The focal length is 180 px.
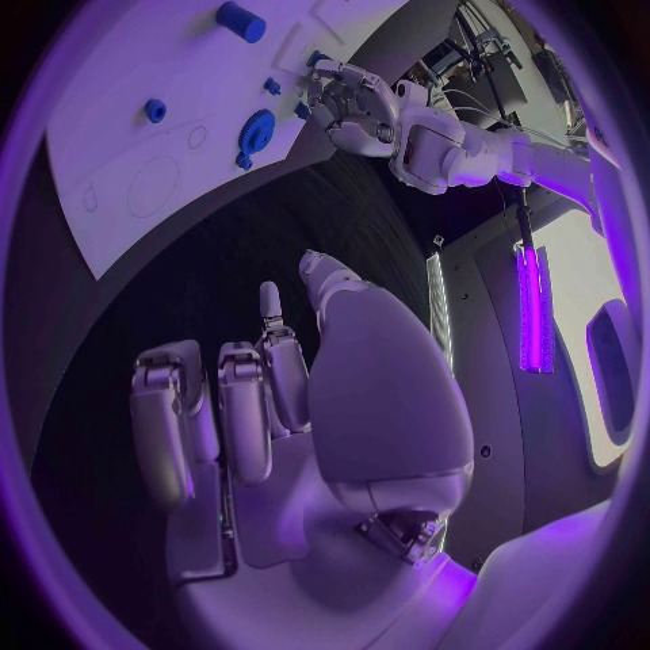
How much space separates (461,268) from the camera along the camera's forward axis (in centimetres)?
180.6

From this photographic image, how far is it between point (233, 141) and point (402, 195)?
2823mm

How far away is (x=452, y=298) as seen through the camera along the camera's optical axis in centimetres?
169.6

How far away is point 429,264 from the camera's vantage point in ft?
7.90

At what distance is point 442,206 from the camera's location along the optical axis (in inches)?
80.86

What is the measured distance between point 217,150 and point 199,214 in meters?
0.12

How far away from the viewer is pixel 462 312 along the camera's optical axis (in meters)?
1.50

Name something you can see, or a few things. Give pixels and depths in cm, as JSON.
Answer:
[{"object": "gear", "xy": [255, 130], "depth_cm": 18.1}]

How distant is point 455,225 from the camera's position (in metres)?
2.08

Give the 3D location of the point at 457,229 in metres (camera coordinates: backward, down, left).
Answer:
(-2.097, -1.120, -2.013)

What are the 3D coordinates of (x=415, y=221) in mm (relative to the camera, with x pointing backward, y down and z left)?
(-2384, -1256, -1441)

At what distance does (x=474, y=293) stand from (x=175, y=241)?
221.0 centimetres

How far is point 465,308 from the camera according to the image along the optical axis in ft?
4.88

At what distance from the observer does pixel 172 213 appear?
174 mm
